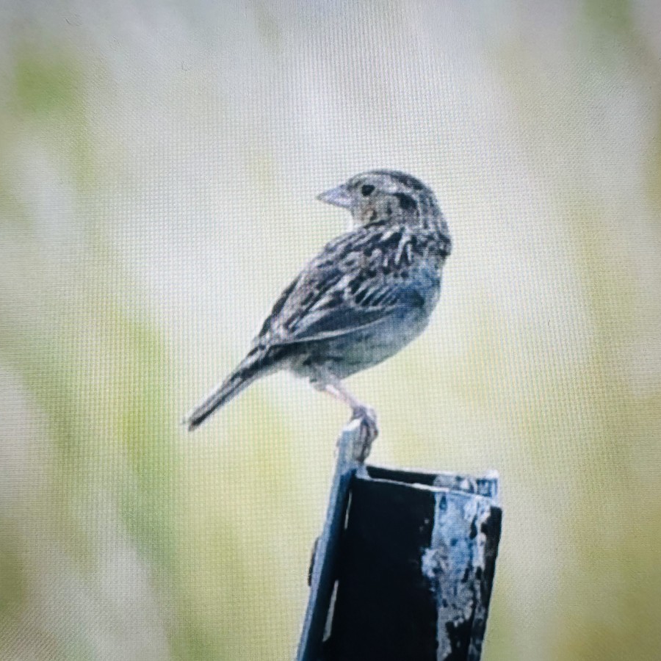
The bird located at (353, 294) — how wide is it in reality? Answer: 0.040 metres
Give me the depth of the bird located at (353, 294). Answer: 0.248 metres
